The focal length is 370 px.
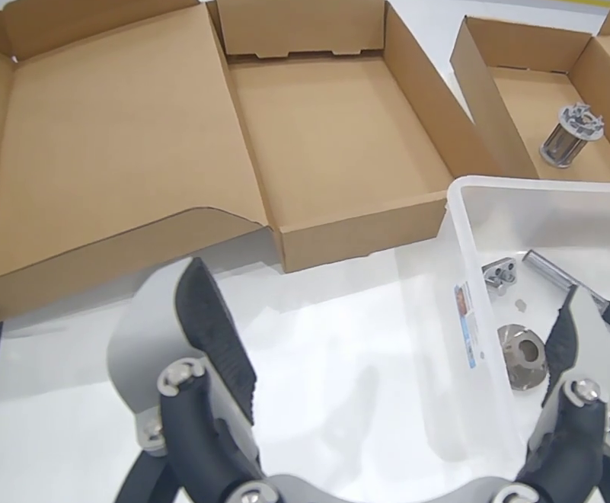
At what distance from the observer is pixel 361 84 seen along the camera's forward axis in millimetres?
460

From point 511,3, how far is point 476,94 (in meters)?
1.723

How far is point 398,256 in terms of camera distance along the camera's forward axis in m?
0.335

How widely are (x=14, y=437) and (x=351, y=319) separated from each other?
254 millimetres

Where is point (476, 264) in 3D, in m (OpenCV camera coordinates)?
(0.115, 0.009, 0.231)

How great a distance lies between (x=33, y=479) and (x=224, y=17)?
0.464 m

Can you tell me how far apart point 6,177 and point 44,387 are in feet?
0.613

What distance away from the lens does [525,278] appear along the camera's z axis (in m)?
0.327

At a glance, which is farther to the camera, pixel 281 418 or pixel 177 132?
pixel 177 132

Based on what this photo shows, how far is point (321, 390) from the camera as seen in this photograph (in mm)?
274

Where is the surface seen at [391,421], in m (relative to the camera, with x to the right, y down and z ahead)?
(0.064, 0.128, 0.261)

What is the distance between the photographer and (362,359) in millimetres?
286

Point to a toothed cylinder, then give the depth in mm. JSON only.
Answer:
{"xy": [572, 134], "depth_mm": 359}

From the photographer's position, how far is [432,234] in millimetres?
339

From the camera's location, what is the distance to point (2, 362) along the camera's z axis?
294mm

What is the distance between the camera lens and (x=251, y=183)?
0.299 metres

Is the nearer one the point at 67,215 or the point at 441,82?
the point at 67,215
